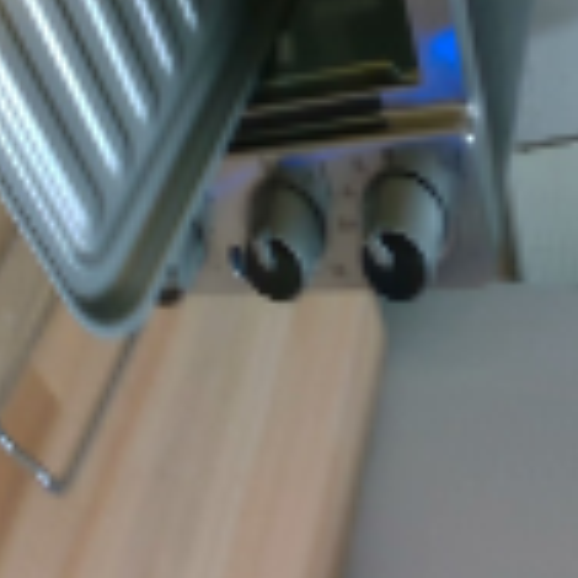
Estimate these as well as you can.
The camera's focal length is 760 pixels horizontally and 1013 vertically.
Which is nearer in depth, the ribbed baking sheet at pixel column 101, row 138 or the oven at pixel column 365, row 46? the ribbed baking sheet
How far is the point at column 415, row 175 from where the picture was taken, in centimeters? 31.7 centimeters
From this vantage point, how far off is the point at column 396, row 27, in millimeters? 320 millimeters
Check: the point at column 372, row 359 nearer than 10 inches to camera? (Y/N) N
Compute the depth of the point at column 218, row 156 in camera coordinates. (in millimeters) 314 millimeters
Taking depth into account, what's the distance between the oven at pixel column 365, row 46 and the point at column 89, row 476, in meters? 0.219 meters
